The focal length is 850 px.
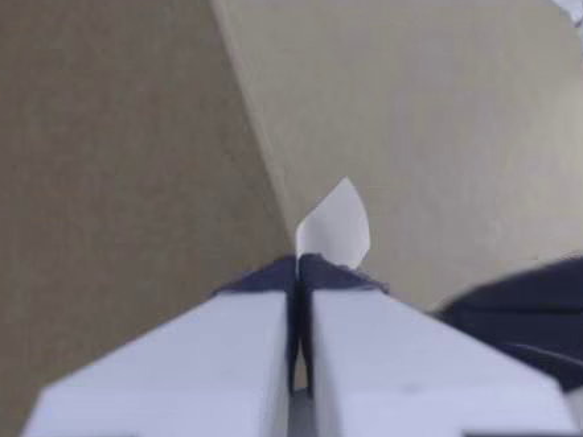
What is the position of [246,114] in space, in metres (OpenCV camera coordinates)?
(-0.009, -0.022, 0.178)

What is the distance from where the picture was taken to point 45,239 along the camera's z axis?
21.0cm

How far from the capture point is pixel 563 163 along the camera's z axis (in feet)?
1.230

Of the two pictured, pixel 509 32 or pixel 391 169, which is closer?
pixel 391 169

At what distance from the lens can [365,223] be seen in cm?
19.9

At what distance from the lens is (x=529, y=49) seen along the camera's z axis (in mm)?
403

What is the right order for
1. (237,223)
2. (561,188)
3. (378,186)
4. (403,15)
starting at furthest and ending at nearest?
(561,188)
(403,15)
(378,186)
(237,223)

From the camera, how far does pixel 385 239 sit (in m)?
0.207

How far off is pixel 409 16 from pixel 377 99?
61 mm

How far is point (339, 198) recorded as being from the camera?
0.625 feet

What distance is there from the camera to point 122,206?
7.72 inches

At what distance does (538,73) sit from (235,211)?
266 millimetres

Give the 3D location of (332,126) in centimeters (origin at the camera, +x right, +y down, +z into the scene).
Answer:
(1.0, -2.3, 20.6)

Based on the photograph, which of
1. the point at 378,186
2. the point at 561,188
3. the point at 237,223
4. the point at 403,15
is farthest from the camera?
the point at 561,188

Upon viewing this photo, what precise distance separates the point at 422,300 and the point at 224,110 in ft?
0.234

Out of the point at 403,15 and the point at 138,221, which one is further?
the point at 403,15

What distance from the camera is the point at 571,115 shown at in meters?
0.422

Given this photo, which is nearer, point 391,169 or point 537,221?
point 391,169

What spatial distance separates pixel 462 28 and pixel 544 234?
86 mm

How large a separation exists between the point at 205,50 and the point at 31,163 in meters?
0.059

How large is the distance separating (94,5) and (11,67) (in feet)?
0.104

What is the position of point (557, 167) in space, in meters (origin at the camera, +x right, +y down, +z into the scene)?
(0.115, -0.022, 0.364)

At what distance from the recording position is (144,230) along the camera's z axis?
0.192 m
